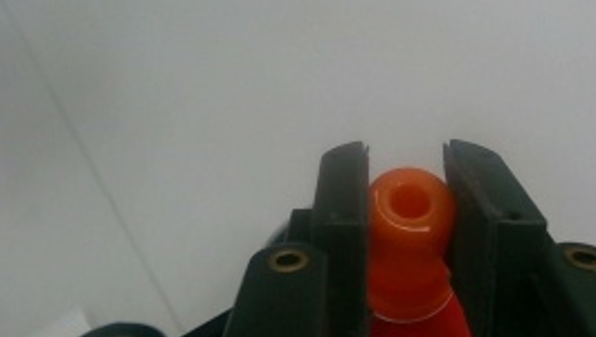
1. Depth reading at pixel (39, 246)?
A. 340 mm B. 157 mm
B. 157 mm
2. Depth reading at pixel (3, 275)?
A. 538 mm B. 80 mm C. 285 mm D. 151 mm
D. 151 mm
3. Depth reading at pixel (257, 171)?
A. 166 mm B. 328 mm C. 646 mm
A. 166 mm
4. Depth reading at pixel (221, 151)?
A. 174 mm B. 111 mm C. 70 mm
A. 174 mm
5. Depth reading at pixel (115, 196)?
A. 166 mm B. 249 mm
A. 166 mm
6. Depth reading at pixel (37, 198)?
A. 109 mm B. 170 mm
B. 170 mm
